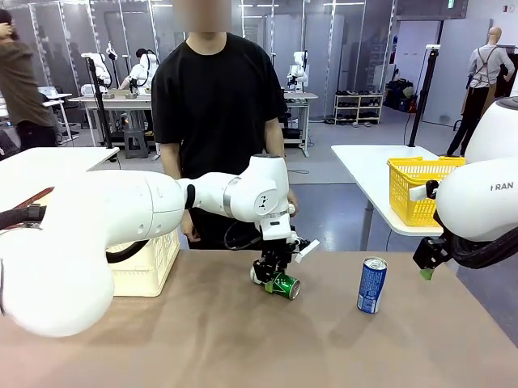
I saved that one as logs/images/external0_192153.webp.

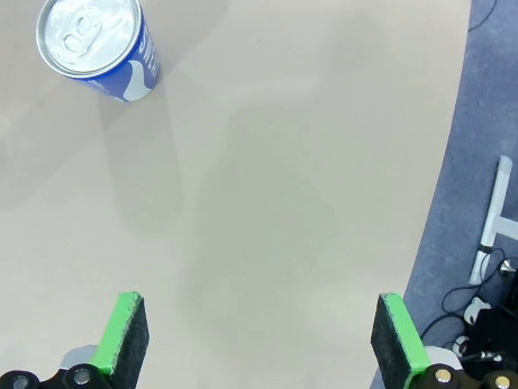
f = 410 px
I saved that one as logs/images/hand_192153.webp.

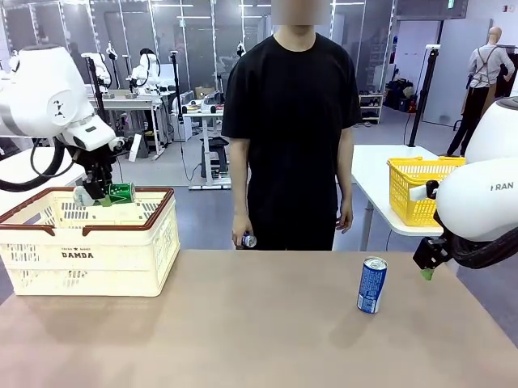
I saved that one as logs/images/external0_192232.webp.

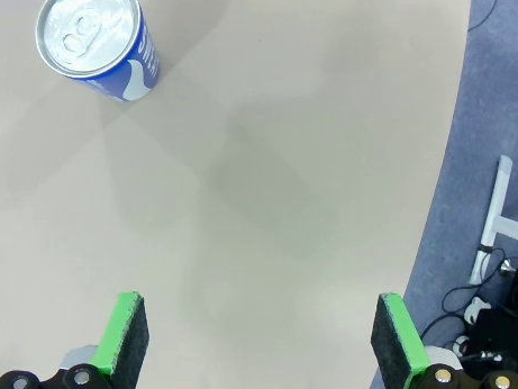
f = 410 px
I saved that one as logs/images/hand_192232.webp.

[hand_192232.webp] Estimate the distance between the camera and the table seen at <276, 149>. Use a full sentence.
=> From the lens, the table seen at <276, 149> is about 33.2 cm away.
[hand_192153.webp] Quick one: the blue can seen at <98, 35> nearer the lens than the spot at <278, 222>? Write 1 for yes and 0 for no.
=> 1
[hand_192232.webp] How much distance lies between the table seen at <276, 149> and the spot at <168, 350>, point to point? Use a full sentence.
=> Measured in 3D, the distance from the table seen at <276, 149> to the spot at <168, 350> is 20.3 cm.
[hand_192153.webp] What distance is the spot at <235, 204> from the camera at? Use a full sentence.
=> In camera coordinates, the spot at <235, 204> has a depth of 33.3 cm.
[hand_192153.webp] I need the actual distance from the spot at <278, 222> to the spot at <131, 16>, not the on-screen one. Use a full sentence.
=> Going straight from the spot at <278, 222> to the spot at <131, 16> covers 21.2 cm.
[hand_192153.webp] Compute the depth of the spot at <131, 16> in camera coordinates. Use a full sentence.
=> Along the camera's viewing axis, the spot at <131, 16> is 17.7 cm out.
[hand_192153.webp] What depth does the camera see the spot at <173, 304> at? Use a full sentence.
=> From the lens, the spot at <173, 304> is about 33.5 cm away.
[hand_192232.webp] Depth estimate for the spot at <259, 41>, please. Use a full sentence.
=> The distance between the camera and the spot at <259, 41> comes out to 31.7 cm.
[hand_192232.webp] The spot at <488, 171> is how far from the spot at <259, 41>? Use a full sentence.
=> The Euclidean distance from the spot at <259, 41> to the spot at <488, 171> measures 140.5 cm.
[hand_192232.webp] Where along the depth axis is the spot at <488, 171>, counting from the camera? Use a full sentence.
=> From where the picture was taken, the spot at <488, 171> is about 140.1 cm away.
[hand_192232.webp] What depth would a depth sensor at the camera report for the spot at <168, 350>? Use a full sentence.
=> The range from the camera to the spot at <168, 350> is 34.1 cm.
